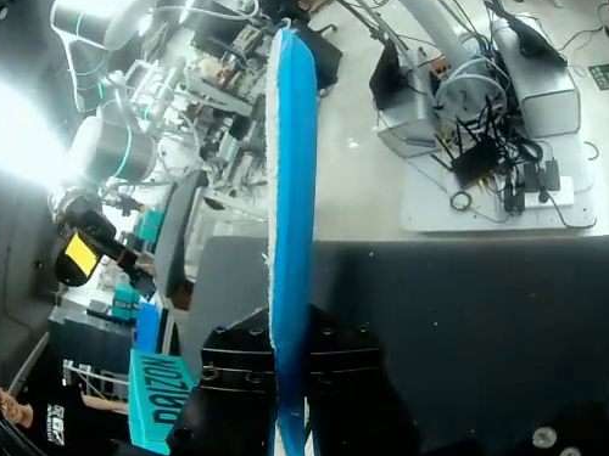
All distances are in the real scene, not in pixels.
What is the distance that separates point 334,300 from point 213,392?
260 millimetres

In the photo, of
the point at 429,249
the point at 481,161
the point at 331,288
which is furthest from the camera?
the point at 481,161

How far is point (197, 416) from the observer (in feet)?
0.174

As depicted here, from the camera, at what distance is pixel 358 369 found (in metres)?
0.074

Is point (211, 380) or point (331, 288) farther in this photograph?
point (331, 288)

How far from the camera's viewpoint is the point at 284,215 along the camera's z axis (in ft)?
0.230

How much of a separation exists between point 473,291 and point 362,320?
4.92 inches

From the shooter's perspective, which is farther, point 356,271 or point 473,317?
point 356,271

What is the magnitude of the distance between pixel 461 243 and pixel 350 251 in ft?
0.480

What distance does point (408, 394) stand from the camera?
0.600ft

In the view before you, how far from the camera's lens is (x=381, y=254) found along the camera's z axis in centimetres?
27.5

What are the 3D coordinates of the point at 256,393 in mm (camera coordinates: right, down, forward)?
(-13, 50, 65)

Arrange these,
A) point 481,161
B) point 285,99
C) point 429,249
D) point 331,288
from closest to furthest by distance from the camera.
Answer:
point 285,99 → point 429,249 → point 331,288 → point 481,161

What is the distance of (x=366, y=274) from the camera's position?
286 mm

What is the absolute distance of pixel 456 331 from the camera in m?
0.175

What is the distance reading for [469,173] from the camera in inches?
32.98

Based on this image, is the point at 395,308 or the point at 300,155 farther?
the point at 395,308

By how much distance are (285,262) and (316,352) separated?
3.2 cm

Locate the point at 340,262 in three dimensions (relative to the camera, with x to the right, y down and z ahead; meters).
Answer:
(0.046, 0.044, 0.328)

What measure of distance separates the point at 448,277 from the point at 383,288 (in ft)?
0.249

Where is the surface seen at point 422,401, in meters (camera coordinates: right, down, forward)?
(0.105, 0.152, 0.169)

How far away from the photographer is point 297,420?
0.080m

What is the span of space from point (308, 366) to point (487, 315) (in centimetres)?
16.8
